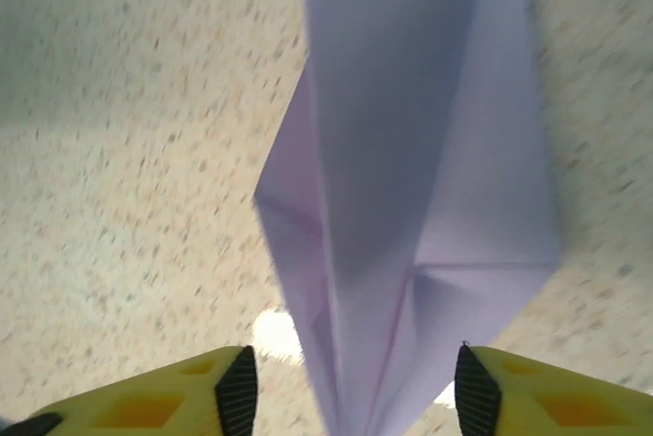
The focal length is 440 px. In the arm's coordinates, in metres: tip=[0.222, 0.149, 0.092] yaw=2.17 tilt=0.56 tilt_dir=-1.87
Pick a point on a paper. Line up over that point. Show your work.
Paper: pixel (406, 206)
Where the gripper would land: (433, 288)
Offset right in the image ≈ -0.010 m
Offset up in the image ≈ 0.032 m
Image right, in the arm's axes = (cos(yaw), sin(yaw)) = (cos(2.17), sin(2.17)) = (-0.564, 0.826)
Image up, in the arm's axes = (-sin(yaw), cos(yaw)) = (-0.826, -0.564)
Move = offset right × image right + offset up × image up = -0.010 × (-0.564, 0.826) + 0.032 × (-0.826, -0.564) = (-0.021, -0.026) m
Goal = tip + move = (0.222, 0.149) + (-0.021, -0.026) = (0.201, 0.123) m
Distance to move = √((-0.021)² + (-0.026)²) = 0.033 m
Already lined up (within 0.02 m)? 0.033 ≥ 0.02, so no
